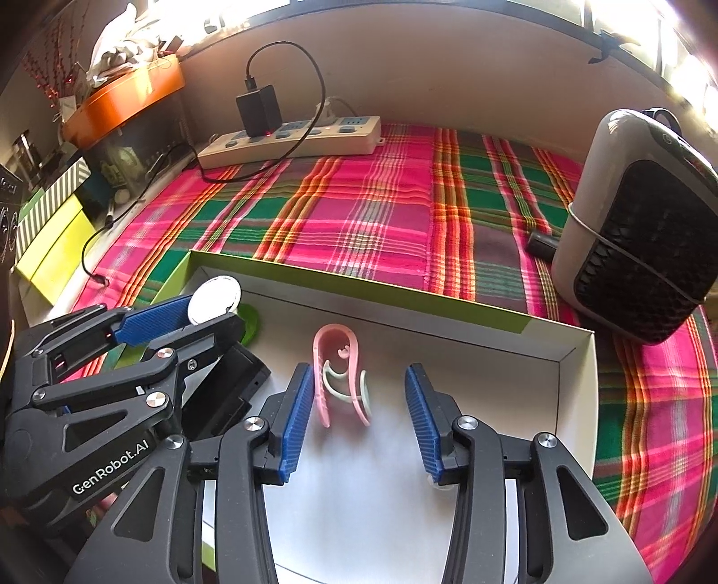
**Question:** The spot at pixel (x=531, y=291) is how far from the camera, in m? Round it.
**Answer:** about 0.16 m

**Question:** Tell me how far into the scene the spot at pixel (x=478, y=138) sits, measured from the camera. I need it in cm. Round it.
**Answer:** about 30 cm

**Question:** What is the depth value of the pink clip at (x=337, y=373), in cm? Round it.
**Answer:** about 13 cm

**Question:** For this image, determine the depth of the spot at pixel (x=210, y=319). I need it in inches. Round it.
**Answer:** about 5 in

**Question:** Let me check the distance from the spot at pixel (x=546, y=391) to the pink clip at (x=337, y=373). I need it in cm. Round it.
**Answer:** about 11 cm

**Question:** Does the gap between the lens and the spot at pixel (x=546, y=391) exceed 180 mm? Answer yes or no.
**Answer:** no

